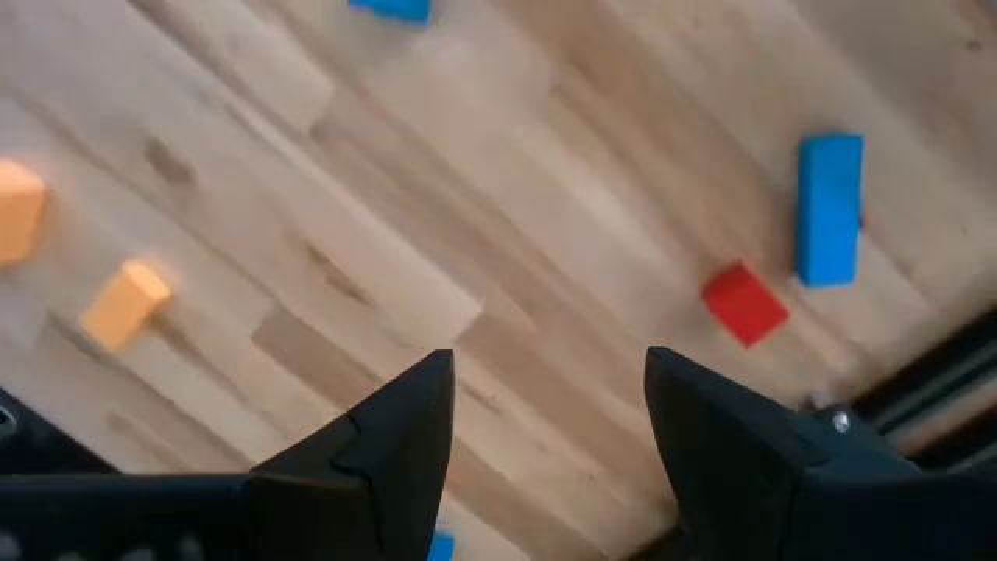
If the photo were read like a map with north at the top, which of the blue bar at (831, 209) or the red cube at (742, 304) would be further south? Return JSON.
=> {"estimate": "the red cube"}
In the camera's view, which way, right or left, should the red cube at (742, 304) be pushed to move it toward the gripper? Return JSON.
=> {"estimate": "left"}
